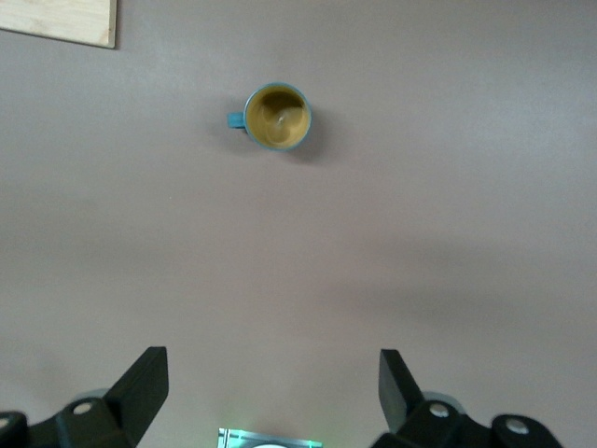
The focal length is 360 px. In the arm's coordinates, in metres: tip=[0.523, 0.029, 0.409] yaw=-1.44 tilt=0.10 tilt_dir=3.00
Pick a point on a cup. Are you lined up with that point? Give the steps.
Cup: at (276, 114)
Where the gripper would land: (298, 208)
Offset right in the picture ≈ -0.030 m
Offset up in the picture ≈ 0.142 m
Picture right, in the arm's axes = (cos(yaw), sin(yaw)) = (cos(-1.44), sin(-1.44)) = (0.130, -0.991)
Picture up, in the arm's axes = (-sin(yaw), cos(yaw)) = (0.991, 0.130)
Move = offset right × picture right + offset up × picture up = -0.030 × (0.130, -0.991) + 0.142 × (0.991, 0.130) = (0.137, 0.048) m
Goal = tip + move = (0.523, 0.029) + (0.137, 0.048) = (0.660, 0.077) m
Distance to move = √(0.137² + 0.048²) = 0.145 m
Lined up (within 0.02 m)? 0.145 ≥ 0.02, so no
